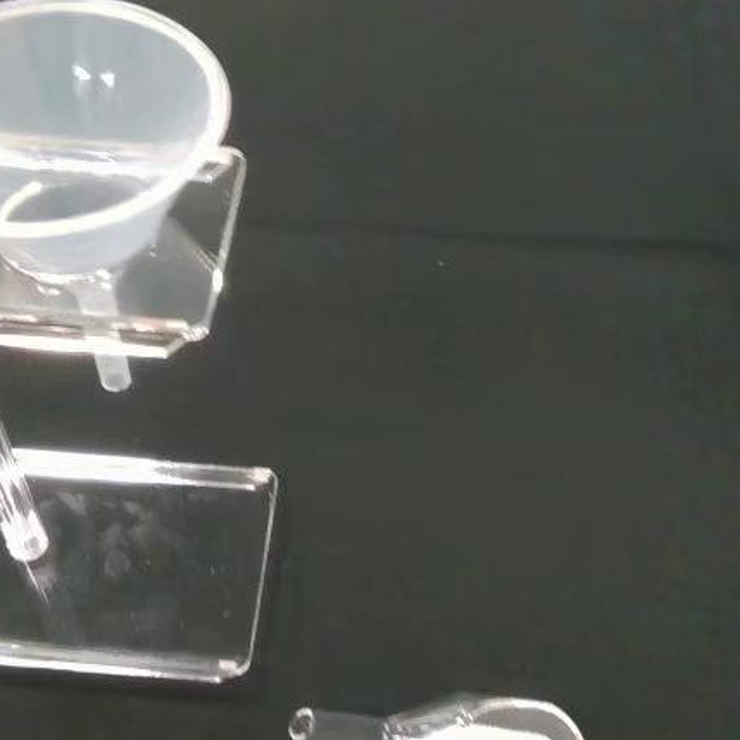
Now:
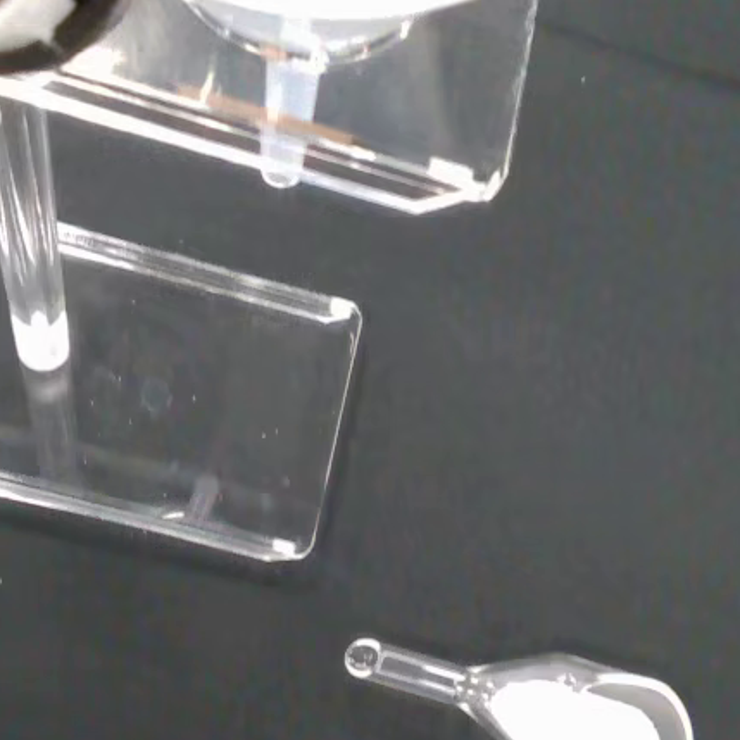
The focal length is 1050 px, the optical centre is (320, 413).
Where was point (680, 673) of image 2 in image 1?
[577, 701]
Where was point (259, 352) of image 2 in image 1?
[196, 517]
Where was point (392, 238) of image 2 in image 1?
[293, 414]
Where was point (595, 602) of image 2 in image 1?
[496, 657]
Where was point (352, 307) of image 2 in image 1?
[269, 473]
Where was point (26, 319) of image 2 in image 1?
[2, 519]
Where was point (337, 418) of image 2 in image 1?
[263, 554]
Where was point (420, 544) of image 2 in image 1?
[342, 637]
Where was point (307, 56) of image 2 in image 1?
[83, 273]
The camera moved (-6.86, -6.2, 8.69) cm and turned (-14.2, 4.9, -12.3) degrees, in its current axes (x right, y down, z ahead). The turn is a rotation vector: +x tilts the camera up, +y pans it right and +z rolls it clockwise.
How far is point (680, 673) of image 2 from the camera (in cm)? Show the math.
Same point in image 1: (577, 701)
Lens distortion: small
Without the rotation = (577, 701) rotated by (14.2, -4.9, 12.3) degrees = (439, 469)
Parallax in x = 439 − 680 = -241 px
Pixels from centre = 439 − 320 = 119 px
Depth = (focal length × move right − pixels from centre × move ahead) ÷ parallax = (1050 × (-6.86) − 119 × 8.69) ÷ (-241) = (-7203 − 1034.11) ÷ (-241) = -8237.11 ÷ (-241) = 34.2 cm
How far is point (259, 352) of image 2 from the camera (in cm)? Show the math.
Same point in image 1: (196, 517)
Lens distortion: small
Without the rotation = (196, 517) rotated by (14.2, -4.9, 12.3) degrees = (111, 217)
Parallax in x = 111 − 259 = -148 px
Pixels from centre = 111 − 320 = -209 px
Depth = (focal length × move right − pixels from centre × move ahead) ÷ parallax = (1050 × (-6.86) − (-209) × 8.69) ÷ (-148) = (-7203 − (-1816.21)) ÷ (-148) = -5386.79 ÷ (-148) = 36.4 cm
